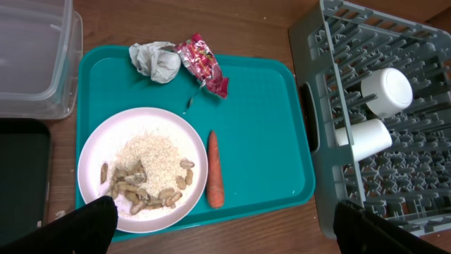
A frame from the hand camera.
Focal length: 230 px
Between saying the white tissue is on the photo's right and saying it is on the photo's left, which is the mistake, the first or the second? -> the first
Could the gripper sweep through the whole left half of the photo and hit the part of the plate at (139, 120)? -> yes
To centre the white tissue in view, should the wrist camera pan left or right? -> left
